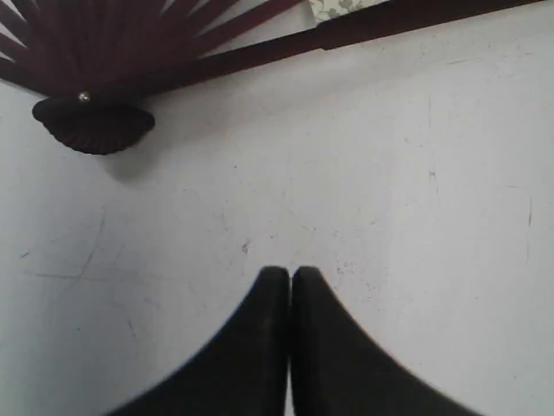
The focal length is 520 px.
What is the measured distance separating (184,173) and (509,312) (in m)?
0.177

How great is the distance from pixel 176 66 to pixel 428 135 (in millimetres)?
127

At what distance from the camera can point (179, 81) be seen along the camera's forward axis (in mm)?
243

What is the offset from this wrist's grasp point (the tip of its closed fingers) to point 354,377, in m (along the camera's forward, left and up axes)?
(-0.051, -0.008, 0.000)

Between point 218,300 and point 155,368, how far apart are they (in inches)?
1.91

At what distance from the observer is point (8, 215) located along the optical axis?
0.280 meters

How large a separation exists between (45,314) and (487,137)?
244mm

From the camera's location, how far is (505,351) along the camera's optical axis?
0.262 m

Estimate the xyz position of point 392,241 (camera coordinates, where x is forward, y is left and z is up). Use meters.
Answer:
(0.264, -0.058, -0.017)

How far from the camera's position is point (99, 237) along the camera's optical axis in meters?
0.277

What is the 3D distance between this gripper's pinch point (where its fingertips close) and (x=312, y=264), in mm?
146

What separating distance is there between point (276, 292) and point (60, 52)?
21.5 centimetres

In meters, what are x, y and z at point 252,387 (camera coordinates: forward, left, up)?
(0.068, 0.003, -0.023)

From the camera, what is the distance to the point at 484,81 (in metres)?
0.255

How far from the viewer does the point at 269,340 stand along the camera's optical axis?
8.3 centimetres

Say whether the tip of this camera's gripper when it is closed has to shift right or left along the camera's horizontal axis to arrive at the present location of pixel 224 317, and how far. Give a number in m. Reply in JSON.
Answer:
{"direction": "left", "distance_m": 0.030}

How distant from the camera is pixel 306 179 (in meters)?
0.265

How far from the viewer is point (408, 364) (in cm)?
26.7

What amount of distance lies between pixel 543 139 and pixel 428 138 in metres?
0.055

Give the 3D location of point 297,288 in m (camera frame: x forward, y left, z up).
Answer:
(0.103, -0.004, -0.016)

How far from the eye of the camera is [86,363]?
282mm

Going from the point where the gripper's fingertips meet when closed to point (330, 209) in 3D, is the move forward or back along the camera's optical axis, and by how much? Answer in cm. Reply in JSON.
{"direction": "forward", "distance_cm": 14.3}
